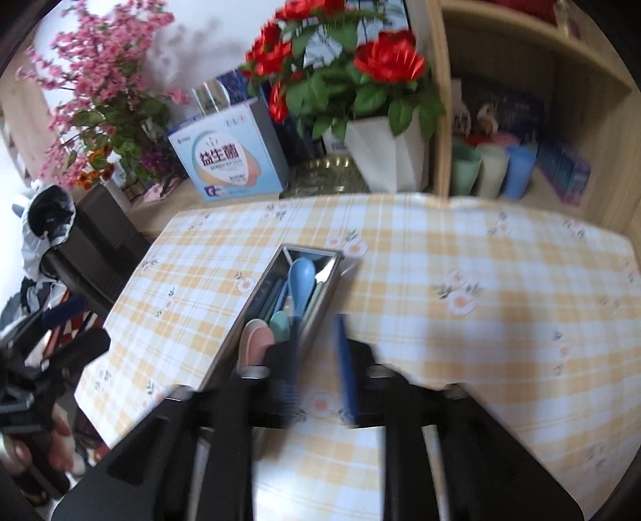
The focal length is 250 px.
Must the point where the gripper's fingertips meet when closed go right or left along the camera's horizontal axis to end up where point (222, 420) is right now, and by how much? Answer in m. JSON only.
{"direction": "left", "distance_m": 0.028}

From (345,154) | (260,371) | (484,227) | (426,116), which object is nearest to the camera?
(260,371)

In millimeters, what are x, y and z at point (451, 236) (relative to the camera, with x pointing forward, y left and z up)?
(342, -209, 47)

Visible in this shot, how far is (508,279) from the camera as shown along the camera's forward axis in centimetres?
27.0

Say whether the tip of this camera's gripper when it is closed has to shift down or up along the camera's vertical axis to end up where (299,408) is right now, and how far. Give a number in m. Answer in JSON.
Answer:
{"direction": "down", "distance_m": 0.120}

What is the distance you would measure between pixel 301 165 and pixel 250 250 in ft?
1.103

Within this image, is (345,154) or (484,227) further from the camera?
(345,154)

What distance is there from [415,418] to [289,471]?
0.228m

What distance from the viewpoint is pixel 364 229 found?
394mm

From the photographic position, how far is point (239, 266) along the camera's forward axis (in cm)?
40.8

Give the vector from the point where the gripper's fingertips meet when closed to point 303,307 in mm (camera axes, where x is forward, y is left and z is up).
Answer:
(180, 16, -15)

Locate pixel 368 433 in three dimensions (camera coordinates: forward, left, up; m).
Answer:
(0.206, -0.054, -0.170)

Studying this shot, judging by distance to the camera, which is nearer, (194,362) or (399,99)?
(399,99)

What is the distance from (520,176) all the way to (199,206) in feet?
2.700

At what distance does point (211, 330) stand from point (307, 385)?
16.8cm

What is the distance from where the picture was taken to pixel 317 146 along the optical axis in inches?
24.94

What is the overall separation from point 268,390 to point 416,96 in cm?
33.6

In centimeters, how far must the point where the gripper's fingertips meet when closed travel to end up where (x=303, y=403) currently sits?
16.2

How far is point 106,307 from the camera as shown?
582 mm

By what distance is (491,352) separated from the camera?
8.69 inches

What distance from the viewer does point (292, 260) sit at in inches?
14.34

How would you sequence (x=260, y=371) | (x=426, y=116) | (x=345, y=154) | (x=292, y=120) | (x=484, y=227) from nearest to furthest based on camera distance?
(x=260, y=371) → (x=426, y=116) → (x=484, y=227) → (x=292, y=120) → (x=345, y=154)

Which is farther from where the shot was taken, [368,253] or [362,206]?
[362,206]

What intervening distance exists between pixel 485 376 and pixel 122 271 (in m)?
0.942

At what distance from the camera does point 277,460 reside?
0.203 metres

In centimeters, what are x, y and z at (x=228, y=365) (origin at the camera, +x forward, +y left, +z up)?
(27.0, 10.6, -12.0)

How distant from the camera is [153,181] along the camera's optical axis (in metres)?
0.891
